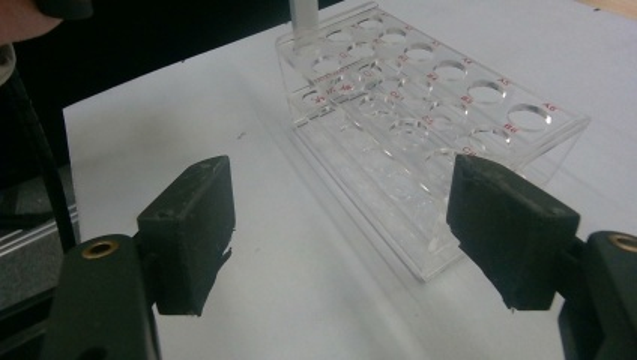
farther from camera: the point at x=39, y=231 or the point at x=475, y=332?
The point at x=39, y=231.
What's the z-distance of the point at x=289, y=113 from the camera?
0.277 meters.
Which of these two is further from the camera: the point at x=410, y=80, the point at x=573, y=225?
The point at x=410, y=80.
